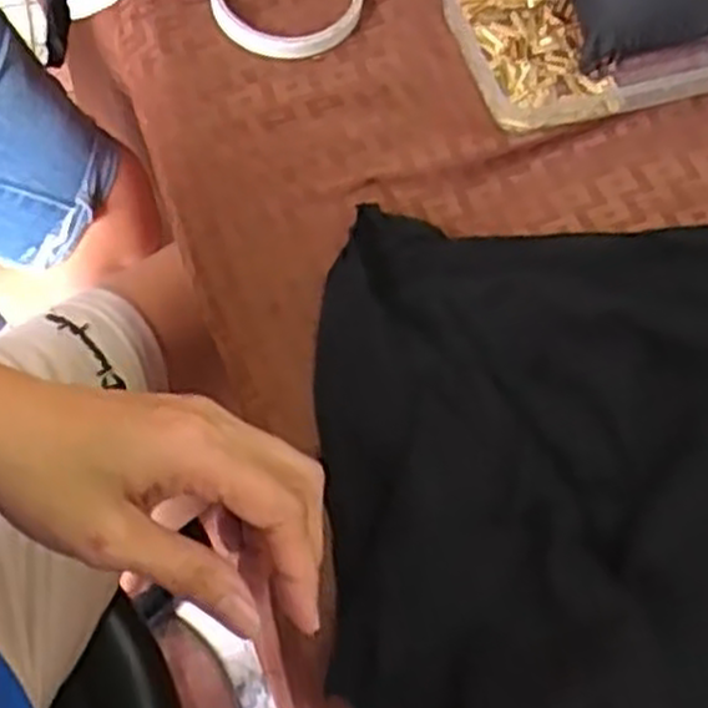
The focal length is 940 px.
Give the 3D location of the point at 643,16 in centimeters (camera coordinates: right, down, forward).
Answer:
(14.9, -17.5, 49.6)

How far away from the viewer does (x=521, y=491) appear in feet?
1.366

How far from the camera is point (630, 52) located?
0.505m

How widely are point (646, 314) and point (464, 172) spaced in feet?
0.367

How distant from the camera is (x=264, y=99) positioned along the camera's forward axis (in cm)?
48.2

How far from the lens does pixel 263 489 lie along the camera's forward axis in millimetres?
341

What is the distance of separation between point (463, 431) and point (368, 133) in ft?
0.528

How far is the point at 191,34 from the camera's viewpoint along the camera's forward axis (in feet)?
1.613

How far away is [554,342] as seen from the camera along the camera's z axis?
1.469ft

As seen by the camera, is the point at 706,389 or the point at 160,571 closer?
the point at 160,571

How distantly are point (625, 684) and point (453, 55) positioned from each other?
0.313 metres

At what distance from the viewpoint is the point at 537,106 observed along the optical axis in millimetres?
497

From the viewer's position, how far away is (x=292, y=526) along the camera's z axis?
34.8 centimetres

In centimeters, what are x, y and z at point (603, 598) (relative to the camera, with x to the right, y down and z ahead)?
(9.6, 9.5, 40.1)

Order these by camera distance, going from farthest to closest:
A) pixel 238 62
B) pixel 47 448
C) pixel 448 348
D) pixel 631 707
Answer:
pixel 238 62
pixel 448 348
pixel 631 707
pixel 47 448

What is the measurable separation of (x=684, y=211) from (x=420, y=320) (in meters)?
0.163

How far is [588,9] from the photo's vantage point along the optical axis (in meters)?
0.488

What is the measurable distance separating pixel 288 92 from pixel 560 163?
0.148 metres

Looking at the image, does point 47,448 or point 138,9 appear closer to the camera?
point 47,448

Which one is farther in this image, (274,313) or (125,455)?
(274,313)

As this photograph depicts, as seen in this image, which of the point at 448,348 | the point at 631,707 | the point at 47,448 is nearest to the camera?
the point at 47,448

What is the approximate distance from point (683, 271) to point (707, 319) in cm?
2.5

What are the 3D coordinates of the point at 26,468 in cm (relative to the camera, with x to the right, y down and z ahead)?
(-11.2, 3.9, 31.7)
